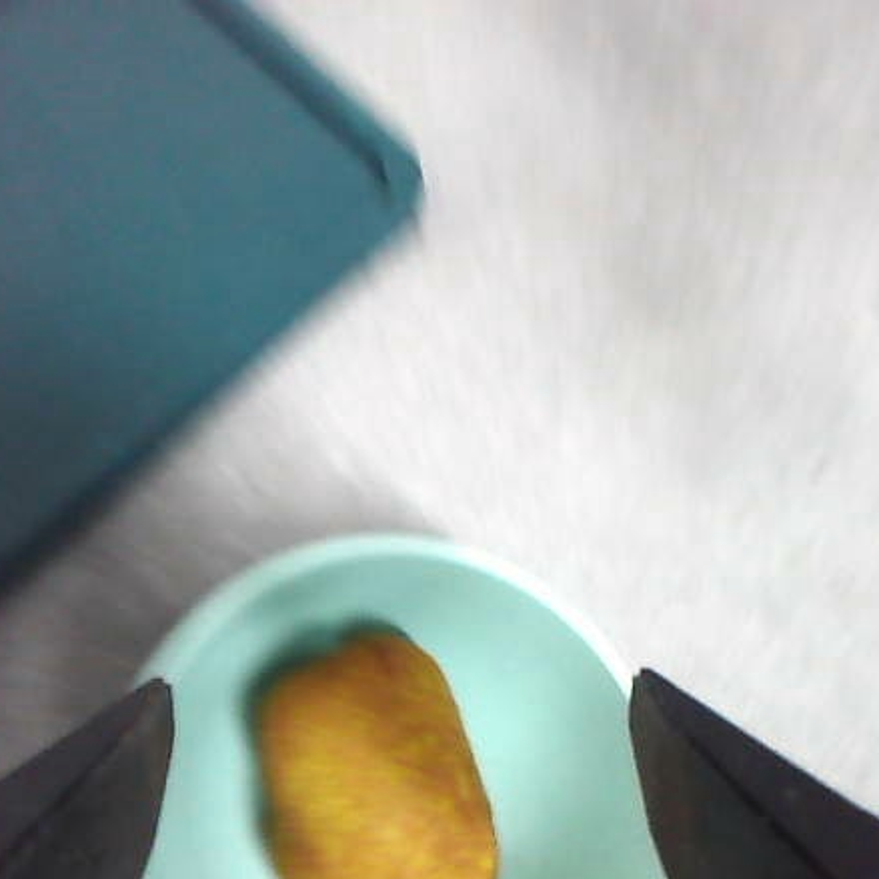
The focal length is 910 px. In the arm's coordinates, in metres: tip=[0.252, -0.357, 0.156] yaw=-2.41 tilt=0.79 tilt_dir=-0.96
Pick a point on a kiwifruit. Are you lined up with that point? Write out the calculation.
Kiwifruit: pixel (375, 791)
Where the gripper would land, going straight down: (363, 776)
Offset right in the image ≈ 0.002 m
Offset up in the image ≈ -0.003 m
Image right, in the arm's axes = (cos(yaw), sin(yaw)) = (cos(-2.41), sin(-2.41)) = (-0.744, -0.668)
Image up, in the arm's axes = (-sin(yaw), cos(yaw)) = (0.668, -0.744)
Move = offset right × image right + offset up × image up = 0.002 × (-0.744, -0.668) + (-0.003) × (0.668, -0.744) = (-0.003, 0.001) m
Goal = tip + move = (0.252, -0.357) + (-0.003, 0.001) = (0.249, -0.356) m
Length of the move = √((-0.003)² + 0.001²) = 0.003 m
Lined up (within 0.02 m)? 0.003 < 0.02, so yes
